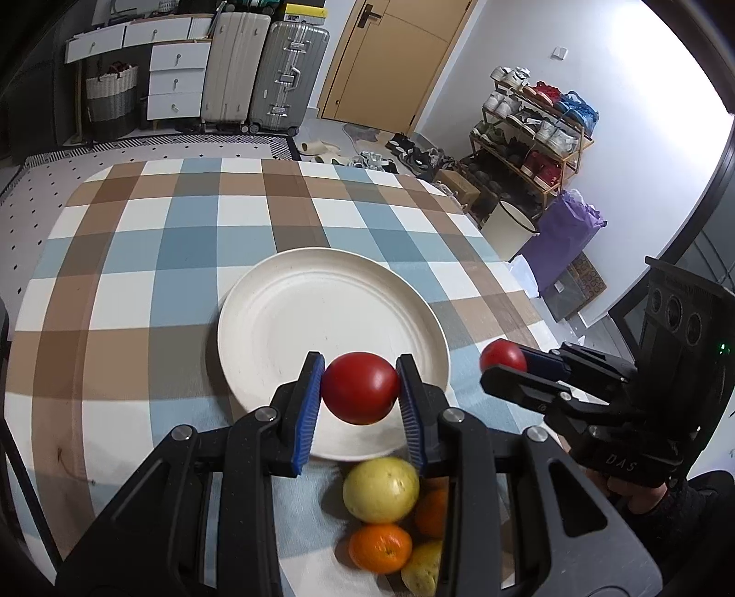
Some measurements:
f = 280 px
What's the depth of the point at (204, 172) in this frame?
=> ~34.2 cm.
What's the depth of the point at (381, 77) in this frame?
=> ~180.5 cm.
What's the depth of the point at (371, 451) in this frame?
=> ~17.3 cm.
What's the depth of the point at (222, 68) in this frame?
=> ~104.3 cm.
What's the depth of the point at (428, 463) in this frame?
=> ~6.7 cm.
What's the depth of the point at (158, 414) in this frame?
=> ~14.9 cm.
